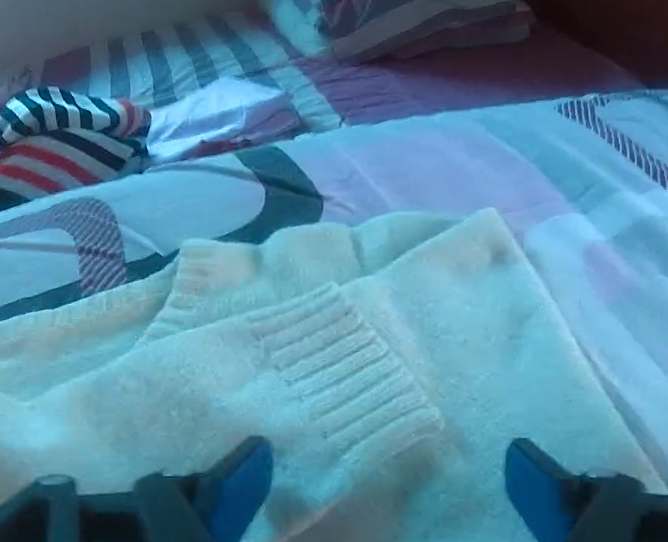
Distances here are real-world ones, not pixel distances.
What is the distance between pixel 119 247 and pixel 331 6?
3.483 ft

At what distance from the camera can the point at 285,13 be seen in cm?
134.3

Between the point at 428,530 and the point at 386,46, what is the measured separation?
1.16 m

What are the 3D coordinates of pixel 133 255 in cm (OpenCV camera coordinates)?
(-9.9, -0.9, 26.5)

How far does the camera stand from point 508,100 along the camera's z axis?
1006 mm

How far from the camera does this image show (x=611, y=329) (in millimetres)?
214

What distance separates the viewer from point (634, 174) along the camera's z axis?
0.31 meters

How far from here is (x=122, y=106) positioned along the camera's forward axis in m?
0.76

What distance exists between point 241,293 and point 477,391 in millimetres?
105

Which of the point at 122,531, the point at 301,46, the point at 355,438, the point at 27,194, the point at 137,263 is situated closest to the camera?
the point at 122,531

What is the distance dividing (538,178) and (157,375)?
0.23 metres

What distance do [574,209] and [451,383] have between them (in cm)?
14.5

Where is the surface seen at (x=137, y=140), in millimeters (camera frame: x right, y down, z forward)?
(-263, -176, 704)

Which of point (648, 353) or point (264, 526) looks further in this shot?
point (648, 353)

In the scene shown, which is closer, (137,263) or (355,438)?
(355,438)

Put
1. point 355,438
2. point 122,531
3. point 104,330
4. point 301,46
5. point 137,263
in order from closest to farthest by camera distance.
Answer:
1. point 122,531
2. point 355,438
3. point 104,330
4. point 137,263
5. point 301,46

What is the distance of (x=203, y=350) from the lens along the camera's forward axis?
0.693 feet

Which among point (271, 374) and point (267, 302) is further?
point (267, 302)

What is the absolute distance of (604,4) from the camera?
111.8 cm

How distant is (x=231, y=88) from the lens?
39.43 inches

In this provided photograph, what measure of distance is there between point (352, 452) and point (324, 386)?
2.9 centimetres

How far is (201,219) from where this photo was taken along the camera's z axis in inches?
11.21

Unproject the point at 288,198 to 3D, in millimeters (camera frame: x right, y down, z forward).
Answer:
(-24, -38, 294)
